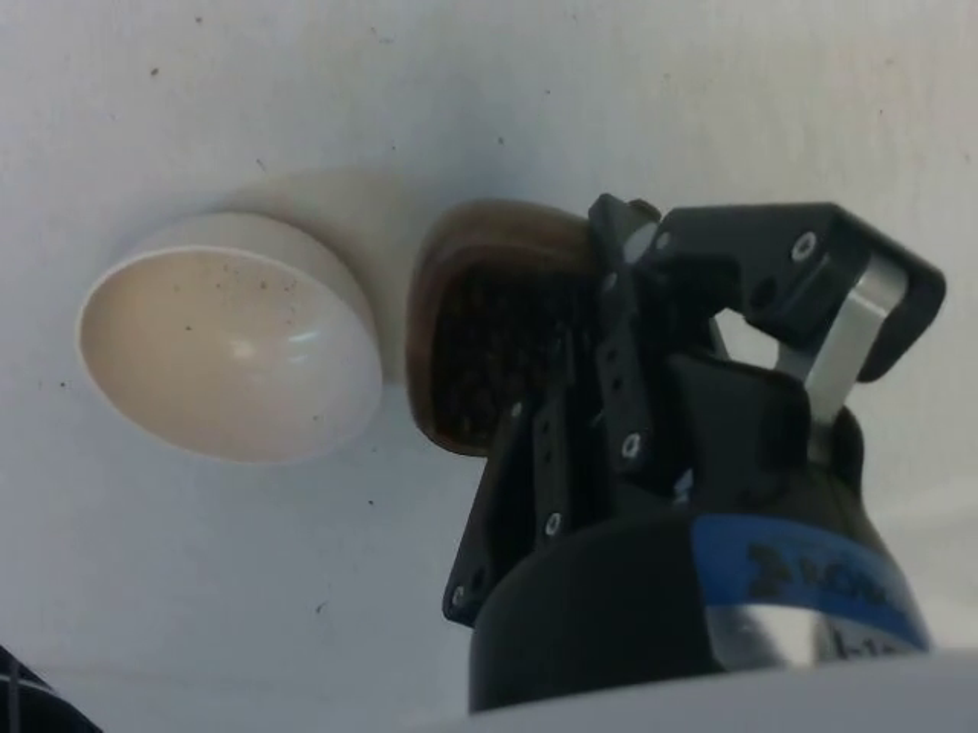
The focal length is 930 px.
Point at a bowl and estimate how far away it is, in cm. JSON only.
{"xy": [231, 356], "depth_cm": 42.4}
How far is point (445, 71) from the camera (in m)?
0.340
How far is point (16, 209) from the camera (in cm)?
38.9
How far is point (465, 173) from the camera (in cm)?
36.9
